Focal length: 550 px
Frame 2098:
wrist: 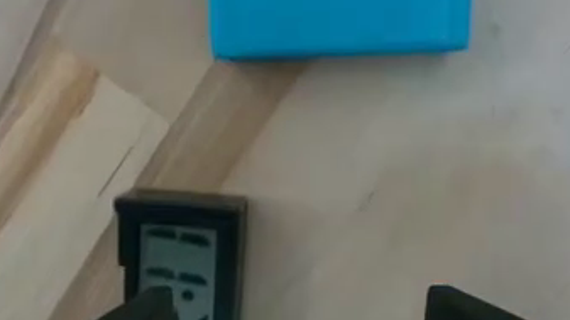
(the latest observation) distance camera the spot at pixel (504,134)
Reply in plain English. That's 14 centimetres.
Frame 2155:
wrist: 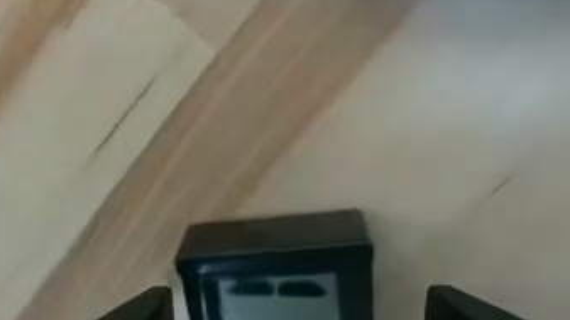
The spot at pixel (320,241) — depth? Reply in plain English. Approximately 9 centimetres.
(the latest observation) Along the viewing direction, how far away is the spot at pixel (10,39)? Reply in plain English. Somewhere near 10 centimetres.
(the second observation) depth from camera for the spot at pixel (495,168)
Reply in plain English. It's 10 centimetres away.
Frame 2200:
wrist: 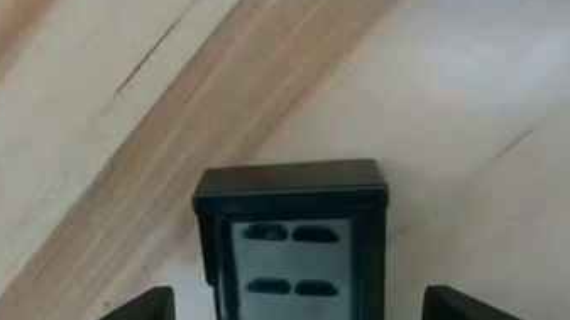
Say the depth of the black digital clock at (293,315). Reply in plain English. The camera is 10 centimetres from the black digital clock at (293,315).
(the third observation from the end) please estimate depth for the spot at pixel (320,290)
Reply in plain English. About 15 centimetres from the camera.
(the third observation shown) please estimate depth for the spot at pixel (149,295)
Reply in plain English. 10 centimetres or so.
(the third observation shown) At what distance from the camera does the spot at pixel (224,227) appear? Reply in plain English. It's roughly 9 centimetres from the lens.
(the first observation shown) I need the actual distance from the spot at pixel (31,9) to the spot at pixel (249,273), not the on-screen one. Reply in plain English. The distance is about 9 centimetres.
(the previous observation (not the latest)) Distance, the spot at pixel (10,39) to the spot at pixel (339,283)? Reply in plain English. Around 7 centimetres, point to point.
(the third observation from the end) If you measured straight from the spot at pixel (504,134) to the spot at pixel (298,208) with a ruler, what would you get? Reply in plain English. They're about 6 centimetres apart.
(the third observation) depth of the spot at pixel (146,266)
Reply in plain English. Around 11 centimetres.
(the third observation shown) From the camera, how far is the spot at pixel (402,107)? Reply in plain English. Maybe 10 centimetres.
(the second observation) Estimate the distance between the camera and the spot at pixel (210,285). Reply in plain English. 9 centimetres, roughly.
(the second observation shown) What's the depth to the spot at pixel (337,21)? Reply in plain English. Roughly 9 centimetres from the viewpoint.
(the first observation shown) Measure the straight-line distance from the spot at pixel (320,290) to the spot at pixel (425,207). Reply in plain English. Best guess: 4 centimetres.
